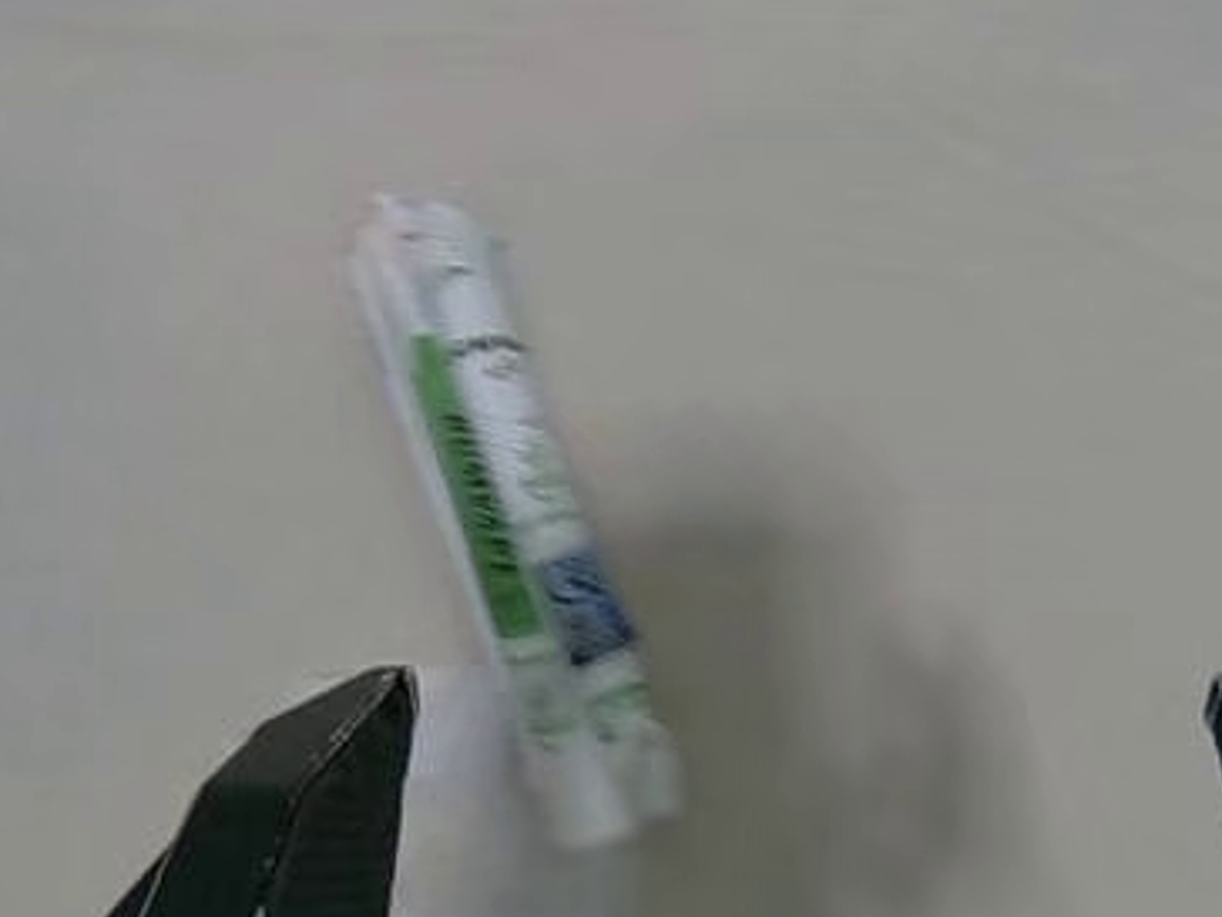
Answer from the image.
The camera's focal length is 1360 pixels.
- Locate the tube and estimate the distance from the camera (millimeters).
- (511, 515), 269 millimetres
